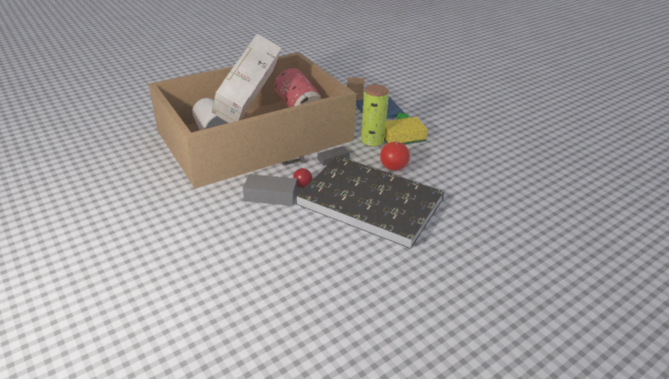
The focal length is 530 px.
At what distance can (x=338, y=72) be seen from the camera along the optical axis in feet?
4.965

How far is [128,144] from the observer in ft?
3.880

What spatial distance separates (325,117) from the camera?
44.82 inches

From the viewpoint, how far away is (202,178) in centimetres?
105.4

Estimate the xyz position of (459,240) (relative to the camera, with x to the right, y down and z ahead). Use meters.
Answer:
(0.225, 0.092, 0.958)

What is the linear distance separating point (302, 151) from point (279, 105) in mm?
237

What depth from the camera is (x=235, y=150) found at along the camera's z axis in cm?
106.0

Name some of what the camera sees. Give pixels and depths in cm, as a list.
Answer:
- ball [303, 176]: 104.4 cm
- block [270, 189]: 100.7 cm
- box [245, 80]: 106.2 cm

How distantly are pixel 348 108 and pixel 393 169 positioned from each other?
0.566 ft

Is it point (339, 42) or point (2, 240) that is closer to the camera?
point (2, 240)

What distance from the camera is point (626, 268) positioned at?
0.913 m

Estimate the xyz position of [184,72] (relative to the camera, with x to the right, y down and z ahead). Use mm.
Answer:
(-426, -331, 1486)

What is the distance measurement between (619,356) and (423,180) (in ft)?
1.562

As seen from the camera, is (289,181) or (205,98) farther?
(205,98)

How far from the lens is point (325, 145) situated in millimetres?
1183

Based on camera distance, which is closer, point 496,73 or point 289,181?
point 289,181

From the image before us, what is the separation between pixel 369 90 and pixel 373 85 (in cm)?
2.5

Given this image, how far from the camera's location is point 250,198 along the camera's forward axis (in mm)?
1023
